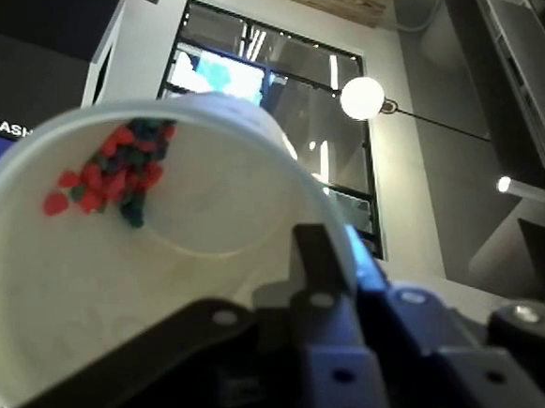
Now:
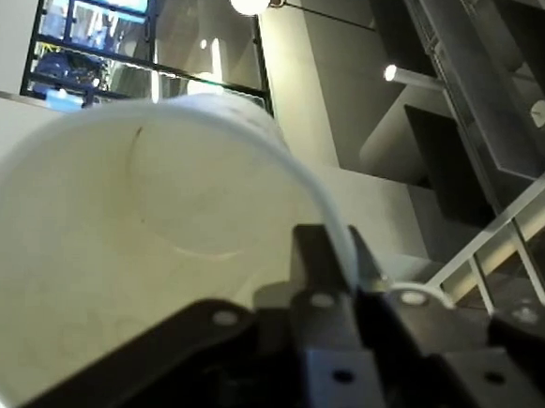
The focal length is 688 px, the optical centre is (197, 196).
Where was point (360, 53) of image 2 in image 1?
[473, 163]
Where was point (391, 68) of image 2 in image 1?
[505, 180]
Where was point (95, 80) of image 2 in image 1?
hidden
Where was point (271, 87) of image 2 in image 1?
[378, 191]
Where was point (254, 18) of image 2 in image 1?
[365, 122]
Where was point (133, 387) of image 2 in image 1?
on the gripper
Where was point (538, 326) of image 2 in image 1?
on the gripper
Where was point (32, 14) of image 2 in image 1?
hidden
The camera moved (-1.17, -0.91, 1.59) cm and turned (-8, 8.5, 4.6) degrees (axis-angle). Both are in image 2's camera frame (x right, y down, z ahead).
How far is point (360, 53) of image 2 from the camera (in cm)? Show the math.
Same point in image 1: (473, 163)
Lens distortion: small
Corrected for the turn = (473, 163) rotated by (8, -8.5, -4.6) degrees = (357, 52)
Disparity in x = 357 - 360 = -3 px, too small to triangulate
Estimated depth ≈ 372.1 cm
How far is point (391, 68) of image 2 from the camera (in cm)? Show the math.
Same point in image 1: (505, 180)
Lens distortion: small
Corrected for the turn = (505, 180) rotated by (8, -8.5, -4.6) degrees = (387, 66)
Disparity in x = 387 - 391 = -4 px, too small to triangulate
Estimated depth ≈ 272.6 cm
